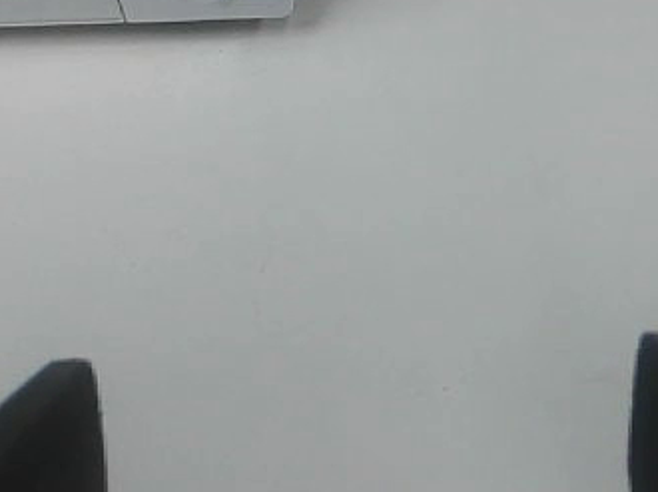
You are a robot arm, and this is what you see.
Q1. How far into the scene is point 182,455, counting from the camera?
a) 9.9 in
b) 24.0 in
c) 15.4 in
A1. c)

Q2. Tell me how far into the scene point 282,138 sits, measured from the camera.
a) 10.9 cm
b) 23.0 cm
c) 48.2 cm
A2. c)

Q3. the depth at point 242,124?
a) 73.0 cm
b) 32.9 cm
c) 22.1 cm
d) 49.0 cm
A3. d)

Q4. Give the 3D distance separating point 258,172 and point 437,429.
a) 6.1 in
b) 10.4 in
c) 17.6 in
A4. a)

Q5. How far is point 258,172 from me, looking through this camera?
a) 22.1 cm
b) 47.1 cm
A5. b)

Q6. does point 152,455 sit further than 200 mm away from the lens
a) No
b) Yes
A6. b)

